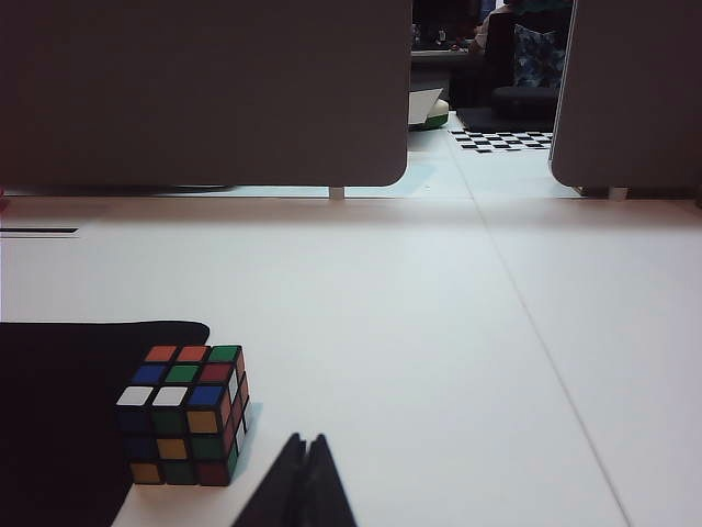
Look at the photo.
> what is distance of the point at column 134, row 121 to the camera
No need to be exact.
About 69cm.
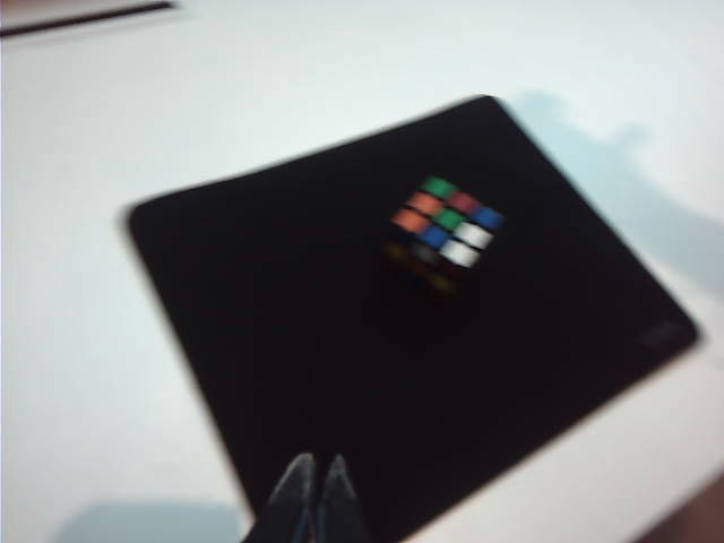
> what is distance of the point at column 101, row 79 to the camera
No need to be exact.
About 45cm.
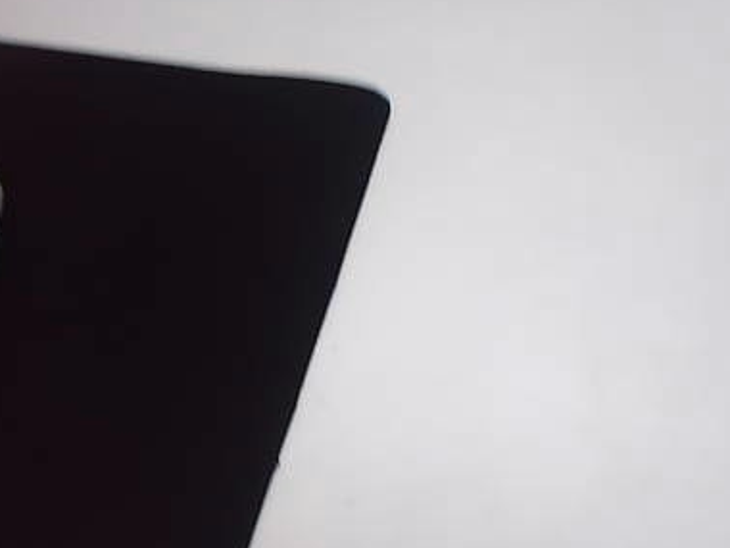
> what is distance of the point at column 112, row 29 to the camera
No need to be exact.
About 47cm.
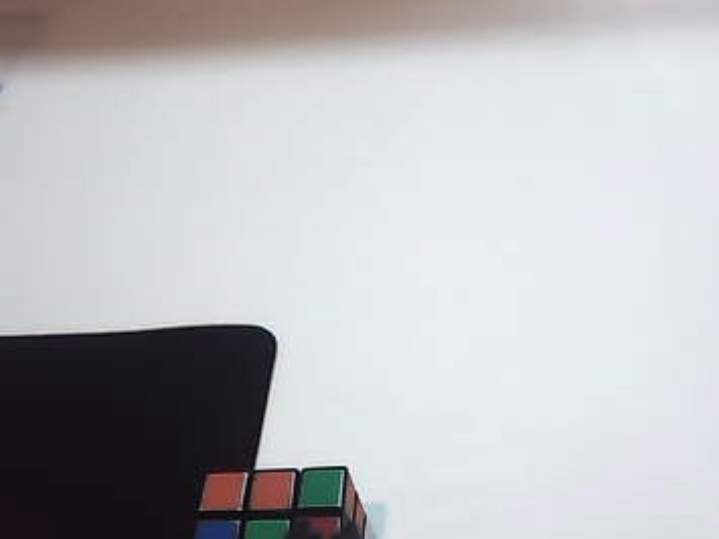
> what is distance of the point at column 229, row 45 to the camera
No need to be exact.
About 66cm.
